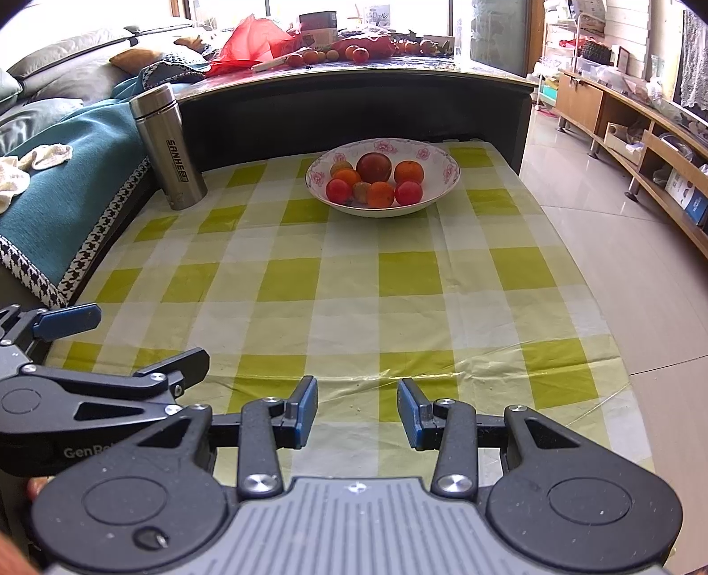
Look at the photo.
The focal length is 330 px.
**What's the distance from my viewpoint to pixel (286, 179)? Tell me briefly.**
Its depth is about 45.9 centimetres.

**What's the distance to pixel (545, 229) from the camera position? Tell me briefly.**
Somewhere near 32.7 centimetres.

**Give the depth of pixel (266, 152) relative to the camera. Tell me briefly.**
Roughly 50.6 centimetres.

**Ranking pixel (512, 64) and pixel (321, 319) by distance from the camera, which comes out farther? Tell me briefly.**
Farther: pixel (512, 64)

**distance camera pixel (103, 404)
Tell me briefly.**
The camera is 8.9 centimetres from pixel (103, 404).

